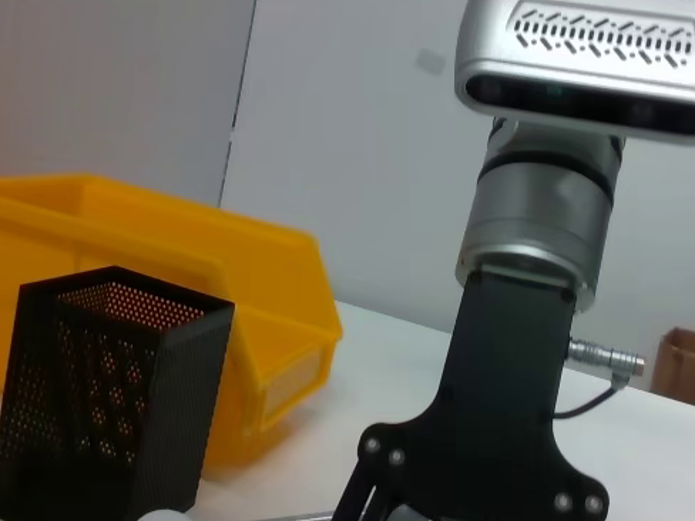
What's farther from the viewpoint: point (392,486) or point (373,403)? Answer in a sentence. Between point (392,486) and point (373,403), the more distant from the lens is point (373,403).
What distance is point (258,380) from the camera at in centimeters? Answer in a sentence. The camera sees point (258,380) at a depth of 46.7 centimeters.
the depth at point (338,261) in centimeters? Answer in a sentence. In camera coordinates, point (338,261) has a depth of 96.6 centimeters.
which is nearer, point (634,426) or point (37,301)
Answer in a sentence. Looking at point (634,426) and point (37,301), the camera sits closer to point (37,301).
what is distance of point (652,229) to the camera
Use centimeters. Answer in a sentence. The depth of point (652,229) is 272.4 centimeters.
